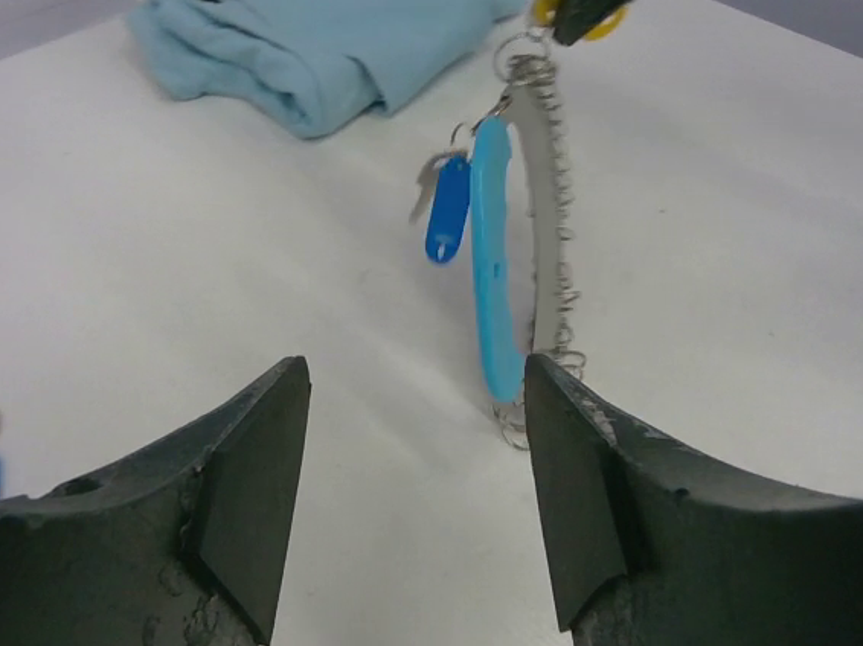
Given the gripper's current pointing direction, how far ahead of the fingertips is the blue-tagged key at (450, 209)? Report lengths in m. about 0.108 metres
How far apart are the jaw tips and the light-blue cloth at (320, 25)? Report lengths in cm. about 41.0 centimetres
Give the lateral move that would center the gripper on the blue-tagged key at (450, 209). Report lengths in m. right by 0.014 metres
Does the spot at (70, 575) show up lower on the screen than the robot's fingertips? yes
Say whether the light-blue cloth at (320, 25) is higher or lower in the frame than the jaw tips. higher
